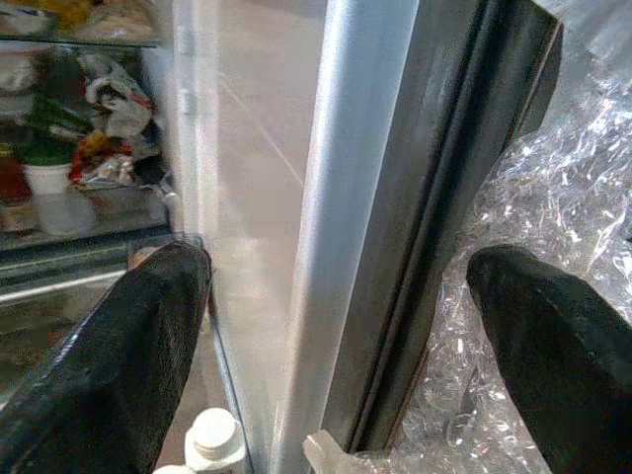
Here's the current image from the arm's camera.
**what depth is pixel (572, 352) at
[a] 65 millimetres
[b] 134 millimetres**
[a]

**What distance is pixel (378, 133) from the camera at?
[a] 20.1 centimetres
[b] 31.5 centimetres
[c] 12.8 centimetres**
[c]

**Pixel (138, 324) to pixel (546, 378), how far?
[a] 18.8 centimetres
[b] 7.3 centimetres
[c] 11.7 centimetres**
[b]

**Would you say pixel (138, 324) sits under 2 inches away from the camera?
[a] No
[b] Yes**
[a]

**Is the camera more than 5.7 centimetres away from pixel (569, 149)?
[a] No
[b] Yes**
[b]

